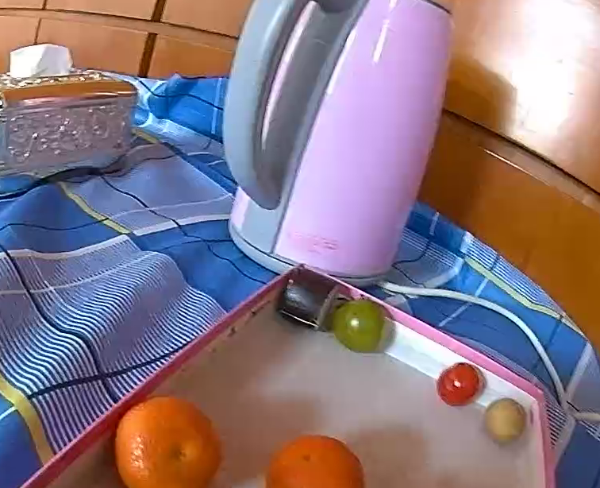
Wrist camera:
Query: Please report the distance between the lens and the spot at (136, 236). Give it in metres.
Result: Roughly 0.362 metres
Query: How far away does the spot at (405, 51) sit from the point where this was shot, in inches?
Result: Roughly 12.6 inches
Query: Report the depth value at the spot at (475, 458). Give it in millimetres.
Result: Roughly 245 millimetres
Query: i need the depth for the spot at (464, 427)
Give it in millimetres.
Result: Roughly 267 millimetres
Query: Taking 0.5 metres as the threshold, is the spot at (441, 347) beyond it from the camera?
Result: No
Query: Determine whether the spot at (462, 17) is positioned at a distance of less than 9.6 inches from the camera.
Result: No
